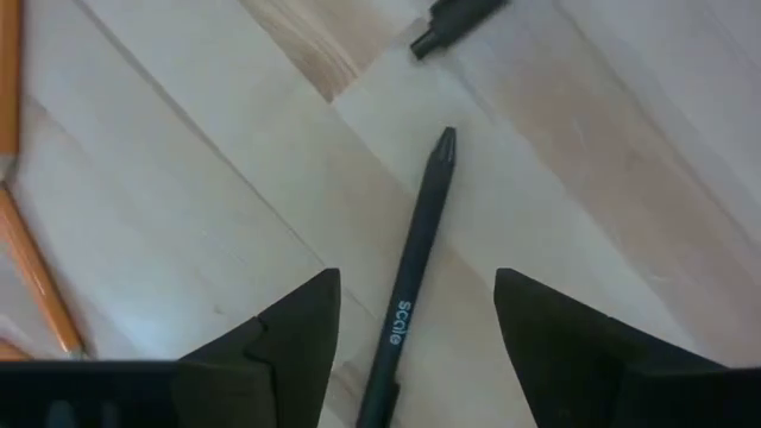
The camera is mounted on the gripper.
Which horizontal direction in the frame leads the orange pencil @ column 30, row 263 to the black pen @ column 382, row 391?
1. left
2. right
2. right

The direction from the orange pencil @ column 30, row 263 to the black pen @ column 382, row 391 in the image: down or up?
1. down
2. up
1. down

